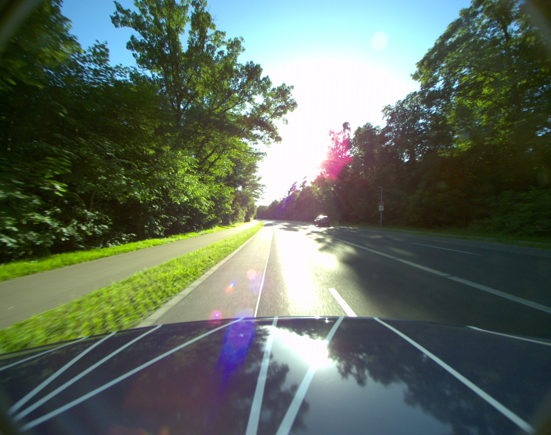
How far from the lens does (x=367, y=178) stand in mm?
35221

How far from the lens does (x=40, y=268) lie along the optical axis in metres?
6.05

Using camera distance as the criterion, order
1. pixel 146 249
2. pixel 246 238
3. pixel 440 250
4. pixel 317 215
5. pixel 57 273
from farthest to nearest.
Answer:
pixel 317 215, pixel 246 238, pixel 146 249, pixel 440 250, pixel 57 273

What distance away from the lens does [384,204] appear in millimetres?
25201

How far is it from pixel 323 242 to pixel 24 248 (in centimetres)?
1255

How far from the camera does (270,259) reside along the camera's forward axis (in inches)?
312

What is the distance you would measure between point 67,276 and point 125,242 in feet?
17.9

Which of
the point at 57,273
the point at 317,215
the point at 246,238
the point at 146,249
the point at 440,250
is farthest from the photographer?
the point at 317,215

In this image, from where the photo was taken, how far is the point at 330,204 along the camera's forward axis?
4902 centimetres

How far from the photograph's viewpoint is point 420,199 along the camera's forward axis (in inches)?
774

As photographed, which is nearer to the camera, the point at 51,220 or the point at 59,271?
the point at 59,271

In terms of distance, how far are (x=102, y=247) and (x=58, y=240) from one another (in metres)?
1.67

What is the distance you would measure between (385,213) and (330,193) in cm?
1723

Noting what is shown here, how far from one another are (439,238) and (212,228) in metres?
22.3

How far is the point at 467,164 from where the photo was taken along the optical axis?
68.5ft

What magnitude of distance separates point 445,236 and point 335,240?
7613 mm

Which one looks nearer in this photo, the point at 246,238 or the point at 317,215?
the point at 246,238

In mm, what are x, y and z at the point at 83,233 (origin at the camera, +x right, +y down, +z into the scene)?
(-8338, 596, 8350)

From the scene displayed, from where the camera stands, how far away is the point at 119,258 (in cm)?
841

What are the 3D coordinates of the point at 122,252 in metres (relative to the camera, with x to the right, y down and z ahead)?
(-7.23, 1.54, 9.09)

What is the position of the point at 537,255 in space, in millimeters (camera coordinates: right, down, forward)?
(9410, 1283, 6973)

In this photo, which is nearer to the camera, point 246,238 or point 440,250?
point 440,250

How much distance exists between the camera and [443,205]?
18.6m
